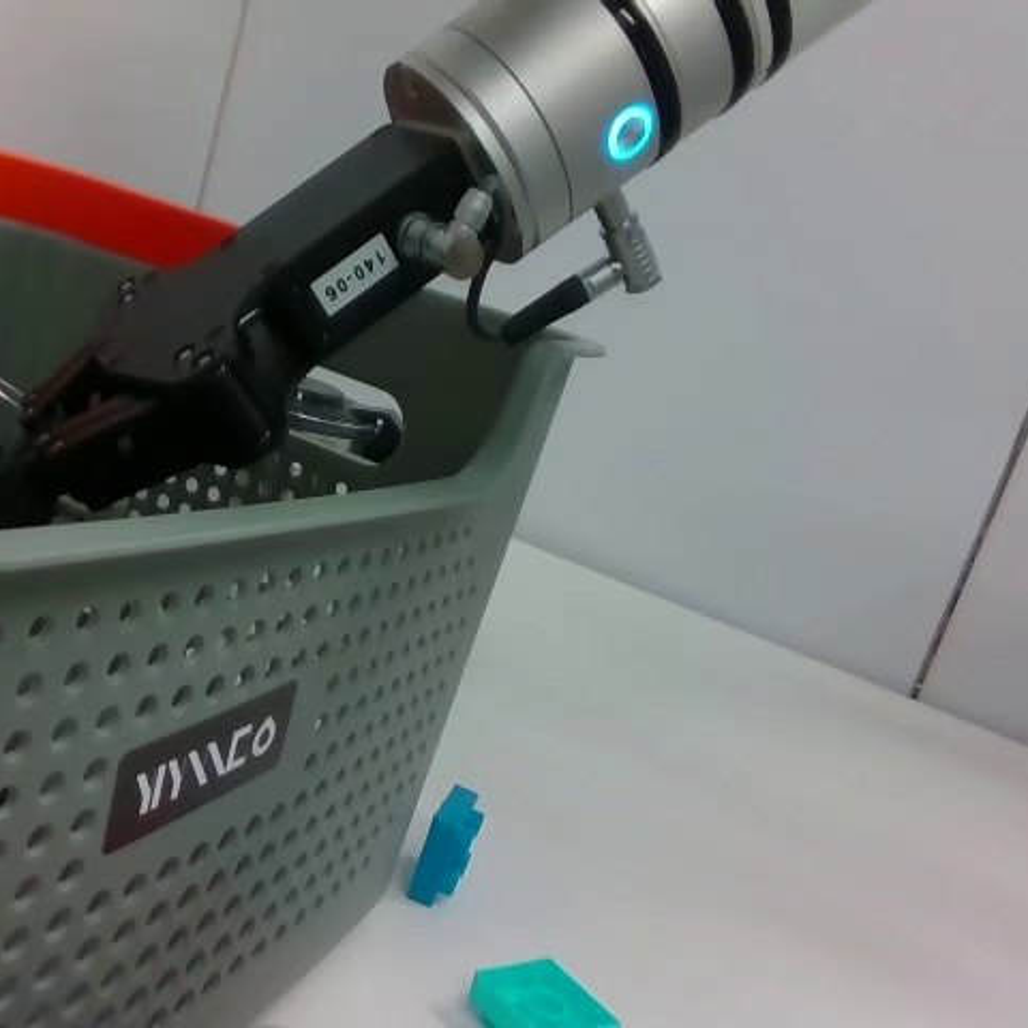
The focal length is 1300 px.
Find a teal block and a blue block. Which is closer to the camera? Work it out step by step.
Teal block: at (536, 994), depth ≈ 38.5 cm
Blue block: at (446, 855), depth ≈ 43.5 cm
Comparison: 38.5 < 43.5
Answer: teal block
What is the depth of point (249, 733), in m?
0.274
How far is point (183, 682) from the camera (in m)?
0.245
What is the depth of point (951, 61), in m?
0.808
